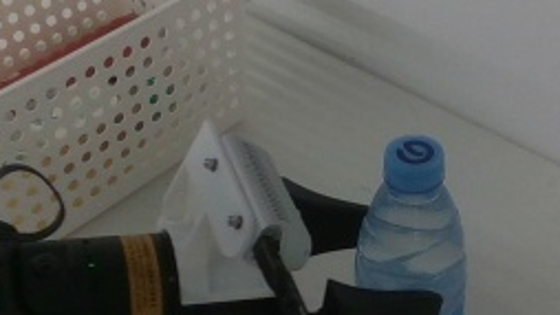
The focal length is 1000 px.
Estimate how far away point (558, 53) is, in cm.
69.0
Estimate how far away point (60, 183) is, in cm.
66.4
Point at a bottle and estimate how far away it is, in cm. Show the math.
Location: (411, 269)
Opposite edges: (356, 258), (466, 258)
Size in the image = 466 - 356 = 110 px
Physical size ≈ 6.0 cm
Distance = focal length * physical size / size in the image = 1000 * 6.0 / 110 = 54.5 cm
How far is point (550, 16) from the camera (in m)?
0.678
